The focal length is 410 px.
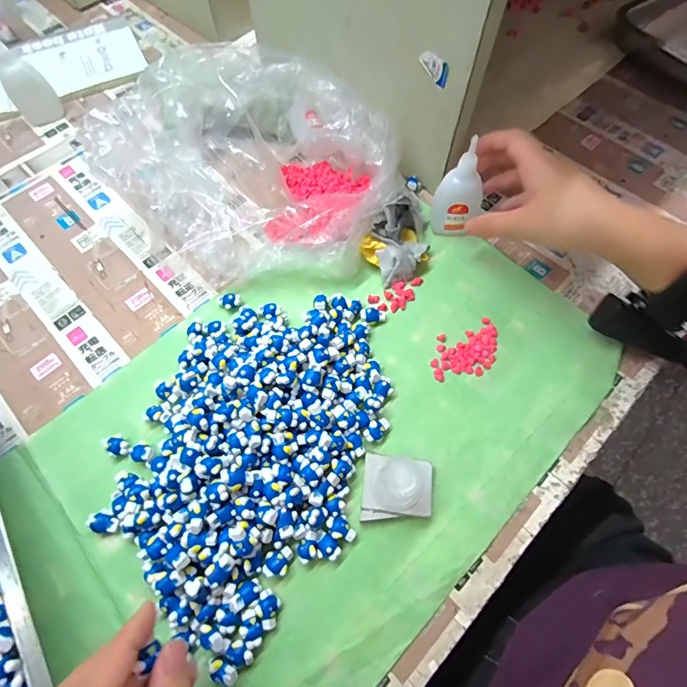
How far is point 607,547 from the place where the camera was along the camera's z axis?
0.358 meters

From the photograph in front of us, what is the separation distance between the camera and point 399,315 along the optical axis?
14.52 inches

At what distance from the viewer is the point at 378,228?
1.282 feet

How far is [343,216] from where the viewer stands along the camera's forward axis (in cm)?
35.0

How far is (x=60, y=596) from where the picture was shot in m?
0.280

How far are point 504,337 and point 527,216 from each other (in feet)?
0.338

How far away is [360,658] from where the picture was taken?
0.259 m

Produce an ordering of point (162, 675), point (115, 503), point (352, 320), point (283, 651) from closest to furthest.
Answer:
point (162, 675) → point (283, 651) → point (115, 503) → point (352, 320)

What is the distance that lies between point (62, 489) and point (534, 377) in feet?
1.247

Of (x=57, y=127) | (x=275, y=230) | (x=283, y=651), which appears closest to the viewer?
(x=283, y=651)

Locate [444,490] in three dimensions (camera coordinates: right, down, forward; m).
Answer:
(0.075, 0.109, 0.302)

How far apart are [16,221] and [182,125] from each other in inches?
7.87

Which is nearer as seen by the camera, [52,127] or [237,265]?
[237,265]

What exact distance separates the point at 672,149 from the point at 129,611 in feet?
2.175

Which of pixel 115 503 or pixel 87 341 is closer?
pixel 115 503

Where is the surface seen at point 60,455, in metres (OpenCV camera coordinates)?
(-0.221, 0.088, 0.318)

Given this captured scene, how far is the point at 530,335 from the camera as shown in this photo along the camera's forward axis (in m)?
0.356

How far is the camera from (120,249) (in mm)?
406

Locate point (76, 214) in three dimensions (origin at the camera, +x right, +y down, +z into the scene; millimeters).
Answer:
(-280, -135, 427)

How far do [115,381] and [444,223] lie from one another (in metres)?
0.330

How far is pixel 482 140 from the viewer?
349 millimetres

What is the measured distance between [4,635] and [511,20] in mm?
801

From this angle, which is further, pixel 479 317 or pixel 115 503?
pixel 479 317
